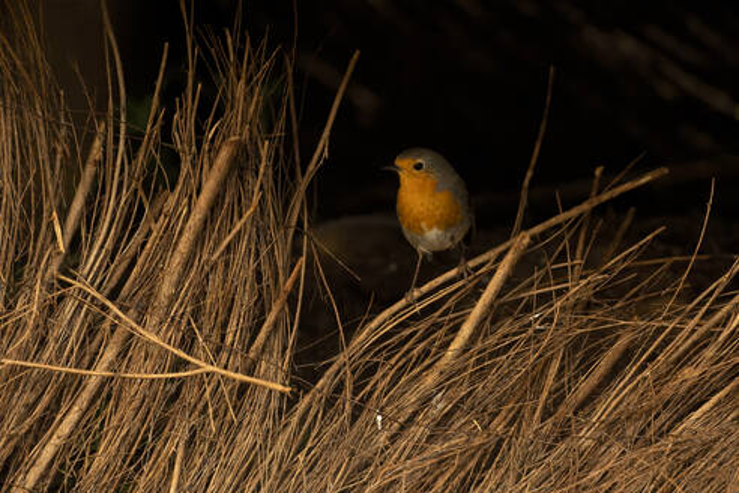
[request] Give me the direct distance from point <17, 335> to the bird at <430, 203>. Use a full sentence.
[reply] As the crow flies, point <17, 335> to the bird at <430, 203> is 36 cm.
[request] depth of the bird
Use a full sentence.
[reply] The range from the camera to the bird is 128 cm.
[request] Is point <51, 120> in excess of 61 cm from the lens? Answer yes or no.
[reply] yes
[request] Estimate the distance between the camera and point <310, 415>. Use a full sentence.
[reply] Point <310, 415> sits 113 cm from the camera.
[request] Is the separation between point <17, 335> and the camera under 200 cm? Answer yes or no.
[reply] yes
[request] i need the depth for point <212, 346>
Use a full sentence.
[reply] The estimated depth of point <212, 346> from the camera is 113 cm.
